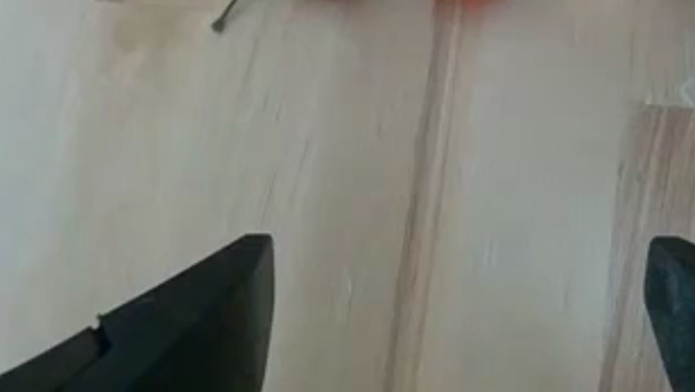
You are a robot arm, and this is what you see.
How far from the camera would you say the spot at pixel x=306, y=282 is?
(A) 13.5 cm
(B) 21.2 cm
(C) 33.3 cm

B

From where this photo was taken, how far away is the spot at pixel x=560, y=286?
(A) 89.9 cm
(B) 19.7 cm
(C) 42.1 cm

B

How far away from the viewer does the spot at pixel x=313, y=377 sit?
(A) 12.6 cm
(B) 7.7 cm
(C) 33.5 cm
(D) 20.6 cm

D

Depth to the spot at pixel x=621, y=109, please.
(A) 8.0 cm
(B) 32.7 cm
(C) 12.8 cm
(D) 20.5 cm

D

distance camera the spot at pixel x=209, y=182
(A) 22.5 cm
(B) 9.8 cm
(C) 14.8 cm

A

Distance of the spot at pixel x=155, y=148 from the lens?
(A) 35.6 cm
(B) 23.1 cm

B

